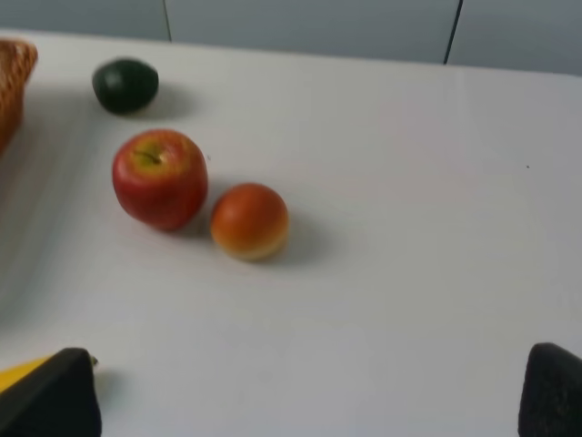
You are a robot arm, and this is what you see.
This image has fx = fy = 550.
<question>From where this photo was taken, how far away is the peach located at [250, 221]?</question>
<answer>43.2 centimetres</answer>
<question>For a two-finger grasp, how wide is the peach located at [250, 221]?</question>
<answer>6.3 centimetres</answer>
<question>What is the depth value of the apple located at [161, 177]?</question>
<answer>43.9 centimetres</answer>
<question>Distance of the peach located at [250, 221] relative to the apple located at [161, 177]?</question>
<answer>7.9 centimetres</answer>
